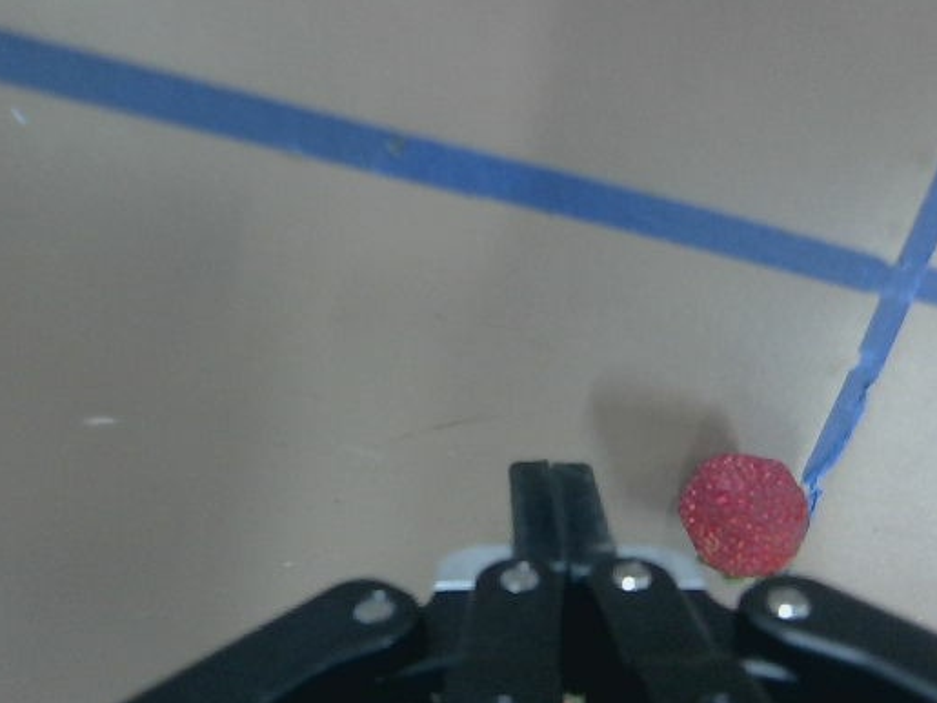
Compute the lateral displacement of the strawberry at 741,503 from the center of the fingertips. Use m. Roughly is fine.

right 0.05 m

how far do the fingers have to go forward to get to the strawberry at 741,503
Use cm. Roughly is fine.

6 cm

